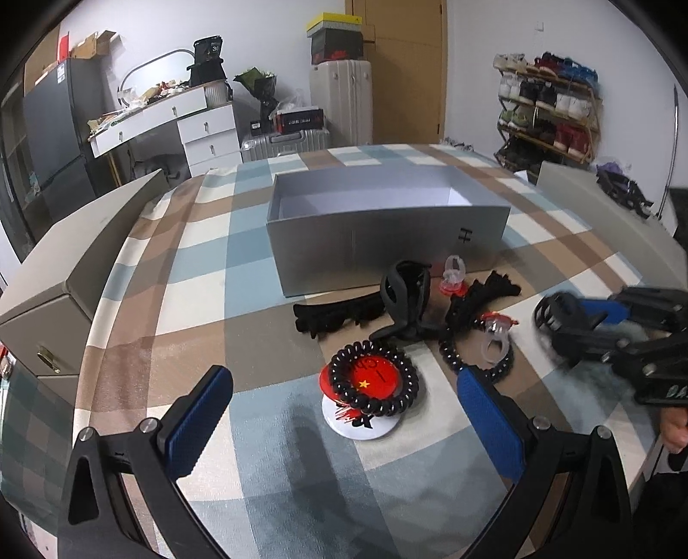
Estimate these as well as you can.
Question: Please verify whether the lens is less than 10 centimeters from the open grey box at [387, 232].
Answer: No.

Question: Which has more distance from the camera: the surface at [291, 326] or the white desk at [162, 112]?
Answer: white desk at [162, 112]

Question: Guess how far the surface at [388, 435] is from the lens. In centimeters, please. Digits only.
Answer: 12.3

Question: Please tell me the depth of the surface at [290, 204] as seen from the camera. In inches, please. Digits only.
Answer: 9.0

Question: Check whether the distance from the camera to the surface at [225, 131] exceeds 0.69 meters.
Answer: Yes.

